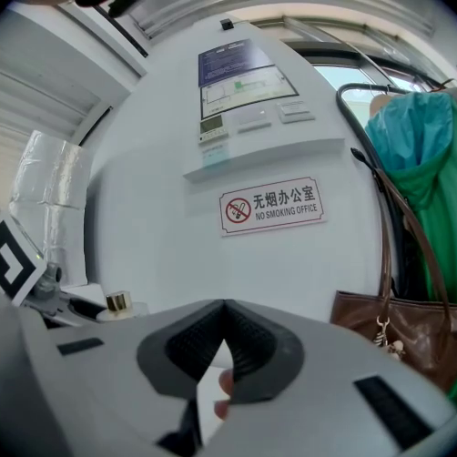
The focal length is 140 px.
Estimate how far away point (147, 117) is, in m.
0.520
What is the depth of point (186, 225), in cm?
38.7
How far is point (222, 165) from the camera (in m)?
0.330
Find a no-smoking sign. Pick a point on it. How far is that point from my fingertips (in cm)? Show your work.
Where the fingertips would meet: pixel (214, 295), depth ~ 10.7 cm
No-smoking sign: pixel (272, 208), depth ~ 31.2 cm
Ahead = object depth - fingertip depth = 31.2 - 10.7 = 20.5 cm
Right of the fingertips ~ 12.6 cm
Down from the fingertips ~ -10.6 cm
Total distance = sqrt(ahead**2 + right**2 + down**2) = sqrt(20.5**2 + 12.6**2 + (-10.6)**2) = 26.3 cm
